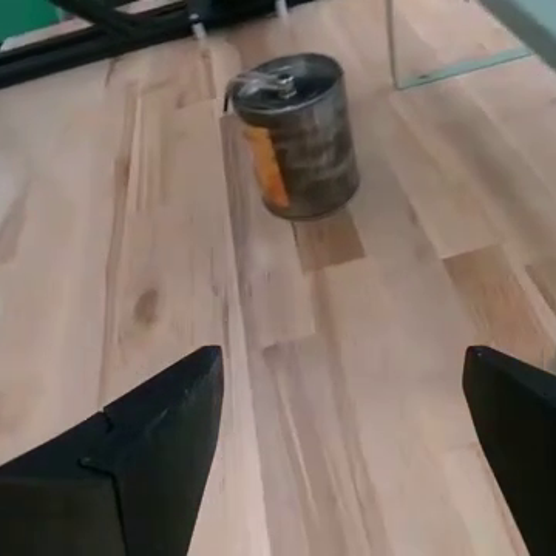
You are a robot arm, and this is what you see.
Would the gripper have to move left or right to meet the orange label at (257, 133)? Left, as far as I can tell.
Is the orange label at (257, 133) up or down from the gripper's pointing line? Move the gripper up.
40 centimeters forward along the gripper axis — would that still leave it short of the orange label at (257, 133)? No.
